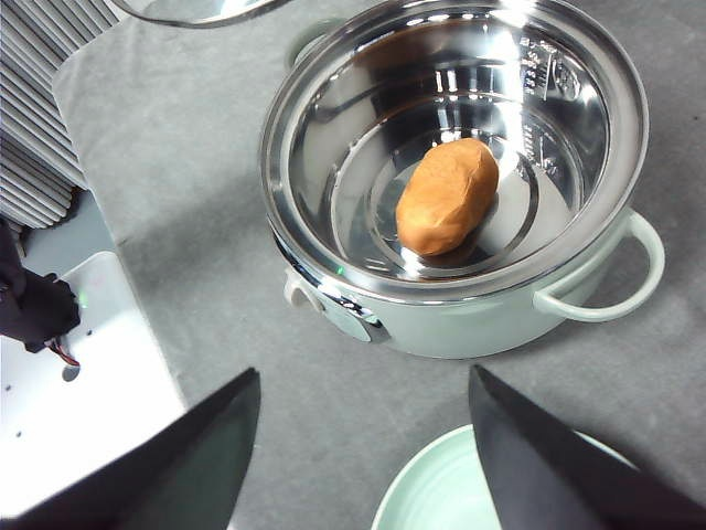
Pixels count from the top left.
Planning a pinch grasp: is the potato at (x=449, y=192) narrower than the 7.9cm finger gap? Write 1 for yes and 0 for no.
1
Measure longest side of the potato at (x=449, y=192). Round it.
9cm
